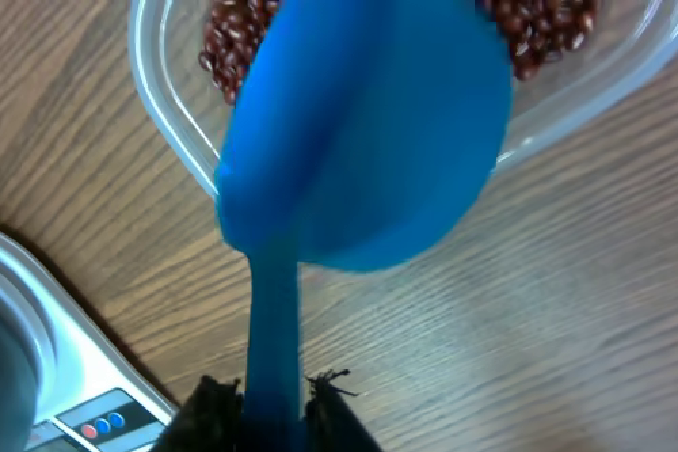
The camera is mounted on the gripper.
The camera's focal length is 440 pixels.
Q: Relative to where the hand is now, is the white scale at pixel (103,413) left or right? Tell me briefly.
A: Looks like left.
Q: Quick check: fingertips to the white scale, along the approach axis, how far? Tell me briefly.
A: Estimated 6.0 inches.
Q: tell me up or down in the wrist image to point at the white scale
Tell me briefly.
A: Down, as the camera sees it.
